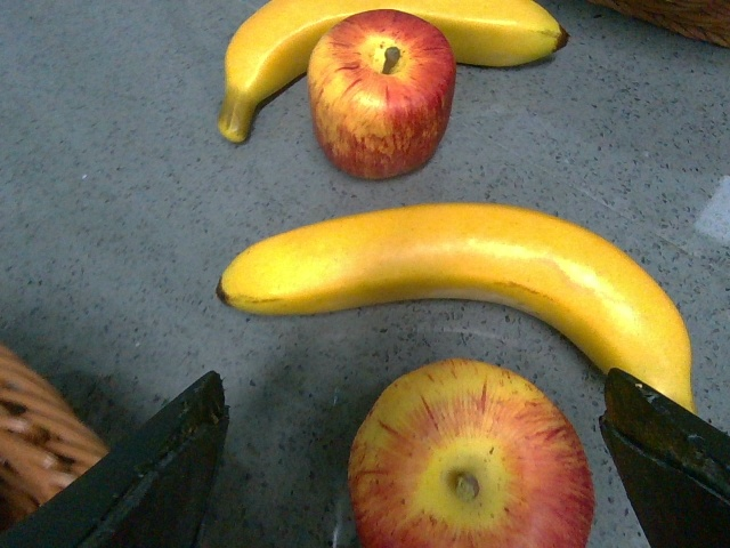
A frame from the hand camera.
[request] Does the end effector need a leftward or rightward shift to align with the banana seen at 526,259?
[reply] Right
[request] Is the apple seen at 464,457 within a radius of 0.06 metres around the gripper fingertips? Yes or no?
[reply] Yes
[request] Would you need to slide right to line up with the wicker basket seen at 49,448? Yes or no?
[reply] No
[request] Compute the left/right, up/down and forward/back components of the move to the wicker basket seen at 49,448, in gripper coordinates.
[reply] Left: 0.095 metres, down: 0.031 metres and forward: 0.006 metres
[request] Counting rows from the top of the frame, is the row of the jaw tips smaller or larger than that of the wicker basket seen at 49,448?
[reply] Smaller
